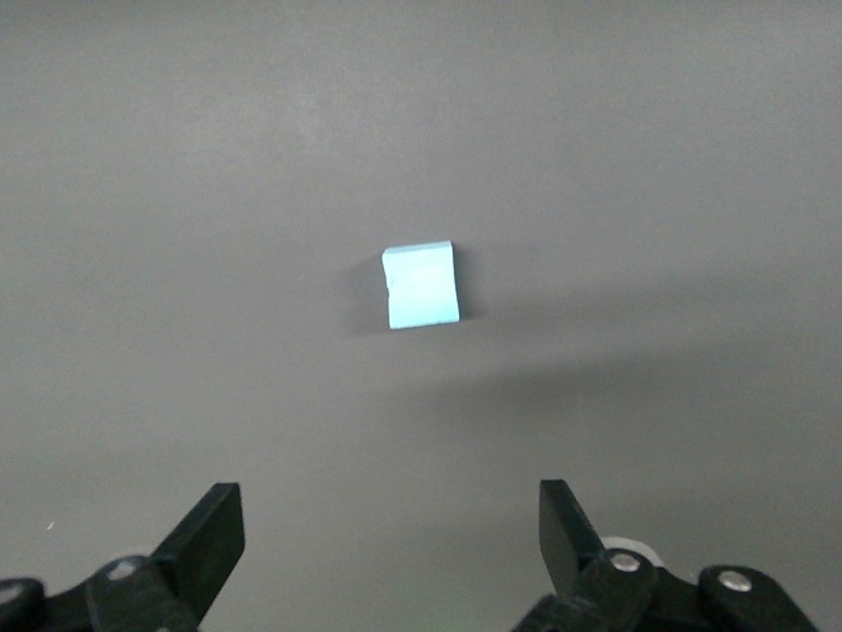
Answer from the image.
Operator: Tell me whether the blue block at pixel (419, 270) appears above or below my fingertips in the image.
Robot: above
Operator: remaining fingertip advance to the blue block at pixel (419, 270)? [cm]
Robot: 25.6cm
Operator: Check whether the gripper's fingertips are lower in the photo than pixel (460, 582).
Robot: no
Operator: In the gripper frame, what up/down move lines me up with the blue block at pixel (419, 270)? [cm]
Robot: up: 8.1cm
